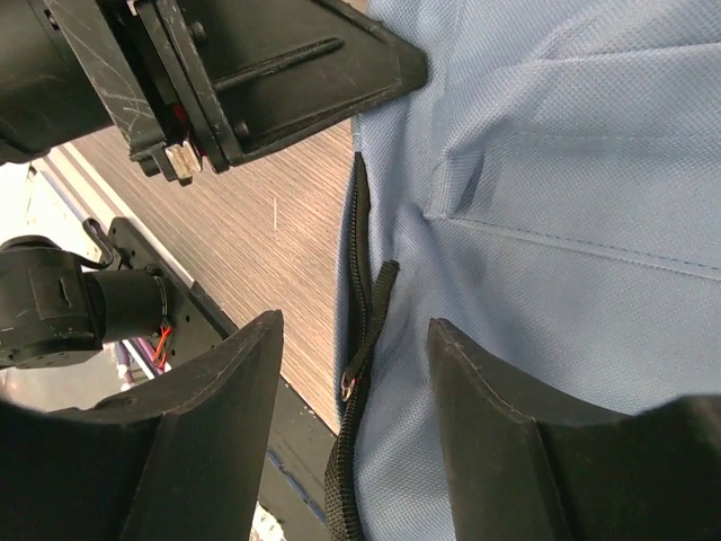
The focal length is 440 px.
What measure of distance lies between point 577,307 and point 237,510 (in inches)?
4.66

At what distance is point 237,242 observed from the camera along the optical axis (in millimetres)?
356

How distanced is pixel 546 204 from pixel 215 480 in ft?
0.411

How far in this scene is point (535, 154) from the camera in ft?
0.472

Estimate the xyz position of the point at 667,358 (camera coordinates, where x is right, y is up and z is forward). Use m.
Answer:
(0.094, -0.027, 0.134)

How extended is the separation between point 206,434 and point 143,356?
0.419 metres

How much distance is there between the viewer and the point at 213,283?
0.375m

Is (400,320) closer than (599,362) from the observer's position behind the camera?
No

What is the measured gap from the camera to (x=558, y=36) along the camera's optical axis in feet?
0.425

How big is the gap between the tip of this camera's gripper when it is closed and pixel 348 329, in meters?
0.025

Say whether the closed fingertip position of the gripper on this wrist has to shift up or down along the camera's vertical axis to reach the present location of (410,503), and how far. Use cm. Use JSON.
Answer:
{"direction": "down", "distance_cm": 6.6}

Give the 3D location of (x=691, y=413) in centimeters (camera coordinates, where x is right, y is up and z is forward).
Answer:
(2.7, -1.2, 3.6)

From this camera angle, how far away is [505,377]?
0.297 ft

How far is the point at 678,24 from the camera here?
0.109 metres

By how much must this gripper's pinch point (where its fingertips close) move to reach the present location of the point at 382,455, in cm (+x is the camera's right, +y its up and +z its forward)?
(1.0, -5.0, 1.2)

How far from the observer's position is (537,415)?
0.218 feet

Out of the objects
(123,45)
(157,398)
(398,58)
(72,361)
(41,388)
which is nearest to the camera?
(157,398)

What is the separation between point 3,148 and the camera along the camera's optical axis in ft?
0.410

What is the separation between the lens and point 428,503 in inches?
6.21

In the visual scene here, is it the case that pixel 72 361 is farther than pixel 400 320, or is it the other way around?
pixel 72 361

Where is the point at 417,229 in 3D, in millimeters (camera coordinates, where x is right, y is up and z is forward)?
(21, 16, 171)

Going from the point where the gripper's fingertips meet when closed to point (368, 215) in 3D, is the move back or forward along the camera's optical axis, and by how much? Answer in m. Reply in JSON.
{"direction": "forward", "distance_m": 0.023}

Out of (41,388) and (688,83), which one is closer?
(688,83)

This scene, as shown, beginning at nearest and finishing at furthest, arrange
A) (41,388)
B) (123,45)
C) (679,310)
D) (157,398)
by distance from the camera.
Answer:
(157,398) → (123,45) → (679,310) → (41,388)

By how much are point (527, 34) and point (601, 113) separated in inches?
1.43

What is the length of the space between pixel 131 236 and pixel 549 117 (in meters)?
0.402

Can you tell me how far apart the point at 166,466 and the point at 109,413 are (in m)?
0.011
